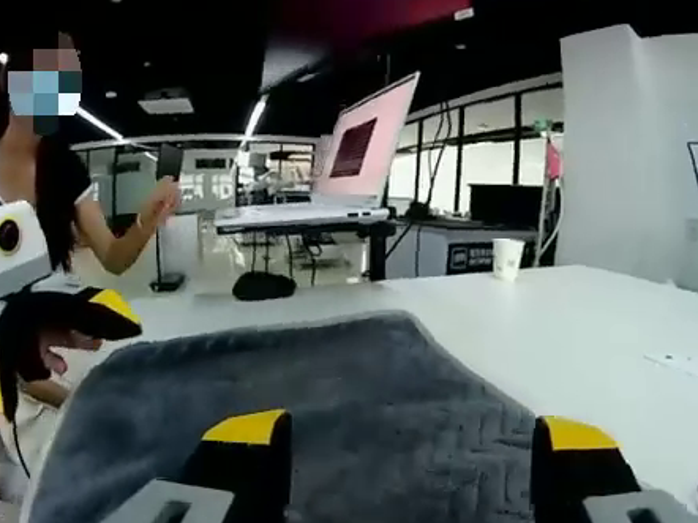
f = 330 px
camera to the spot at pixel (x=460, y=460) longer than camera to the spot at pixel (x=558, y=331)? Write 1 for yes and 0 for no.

0

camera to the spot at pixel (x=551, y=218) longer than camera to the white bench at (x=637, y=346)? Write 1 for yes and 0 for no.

1

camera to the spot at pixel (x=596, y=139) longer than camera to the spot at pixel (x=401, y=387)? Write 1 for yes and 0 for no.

1

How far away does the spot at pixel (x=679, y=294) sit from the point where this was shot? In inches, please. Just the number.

20.1

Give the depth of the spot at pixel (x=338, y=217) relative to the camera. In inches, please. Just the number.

19.1

